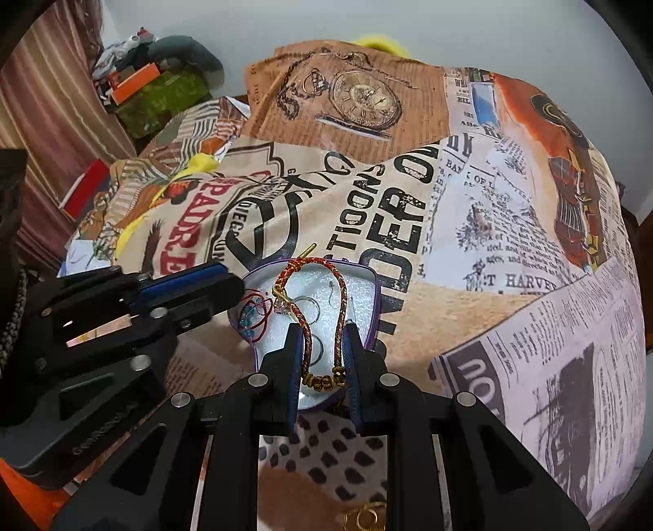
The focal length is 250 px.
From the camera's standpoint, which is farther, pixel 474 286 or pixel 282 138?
pixel 282 138

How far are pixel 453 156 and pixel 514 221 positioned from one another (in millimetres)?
94

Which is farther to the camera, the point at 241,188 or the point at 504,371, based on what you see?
the point at 241,188

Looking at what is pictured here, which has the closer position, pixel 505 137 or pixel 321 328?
pixel 321 328

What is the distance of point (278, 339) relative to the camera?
0.152m

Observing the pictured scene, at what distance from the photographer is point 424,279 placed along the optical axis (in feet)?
0.567

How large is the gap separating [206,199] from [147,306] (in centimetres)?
17.2

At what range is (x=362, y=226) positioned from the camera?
198 millimetres

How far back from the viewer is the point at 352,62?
0.345m

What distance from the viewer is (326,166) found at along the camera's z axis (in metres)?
0.335

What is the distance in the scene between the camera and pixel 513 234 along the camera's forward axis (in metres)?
0.166

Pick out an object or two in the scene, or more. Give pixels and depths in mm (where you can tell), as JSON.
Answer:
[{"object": "purple-rimmed jewelry tray", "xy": [377, 295], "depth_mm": 147}, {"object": "red-gold braided bracelet", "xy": [321, 286]}]

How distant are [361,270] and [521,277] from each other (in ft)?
0.391

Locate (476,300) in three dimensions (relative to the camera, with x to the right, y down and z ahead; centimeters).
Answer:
(10.9, 2.1, 14.9)

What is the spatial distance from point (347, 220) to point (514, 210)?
17.5cm

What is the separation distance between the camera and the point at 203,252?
0.213 meters

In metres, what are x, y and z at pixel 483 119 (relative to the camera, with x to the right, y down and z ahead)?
(0.315, -0.288, 0.340)

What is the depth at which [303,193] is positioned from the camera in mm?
240
